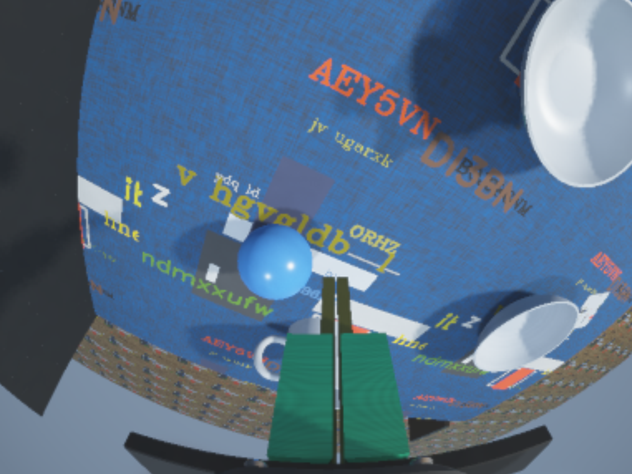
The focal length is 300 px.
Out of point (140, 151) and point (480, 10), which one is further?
point (140, 151)

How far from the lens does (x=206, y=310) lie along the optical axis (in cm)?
38.1

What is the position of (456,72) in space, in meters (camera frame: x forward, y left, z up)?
(0.183, -0.104, 0.121)

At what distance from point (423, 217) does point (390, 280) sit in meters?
0.085

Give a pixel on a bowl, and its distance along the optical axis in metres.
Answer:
(589, 85), 0.160 metres

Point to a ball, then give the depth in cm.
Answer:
(274, 261), 23.4 cm

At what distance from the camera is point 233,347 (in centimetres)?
43.2

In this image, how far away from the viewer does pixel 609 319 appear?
1.171ft

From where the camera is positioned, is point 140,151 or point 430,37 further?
point 140,151

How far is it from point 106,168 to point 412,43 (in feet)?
1.013

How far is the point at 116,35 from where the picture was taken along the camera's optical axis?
180mm

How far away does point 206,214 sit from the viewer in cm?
28.4

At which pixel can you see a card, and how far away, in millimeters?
(589, 309), 336 millimeters

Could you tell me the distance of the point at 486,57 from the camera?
17.2cm

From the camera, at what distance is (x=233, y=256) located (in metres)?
0.314

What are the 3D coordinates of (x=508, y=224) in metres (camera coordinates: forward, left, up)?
(0.259, -0.191, 0.009)

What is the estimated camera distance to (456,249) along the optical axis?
0.929 ft

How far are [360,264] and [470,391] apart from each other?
0.431 metres

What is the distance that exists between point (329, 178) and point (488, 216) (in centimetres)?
15.7
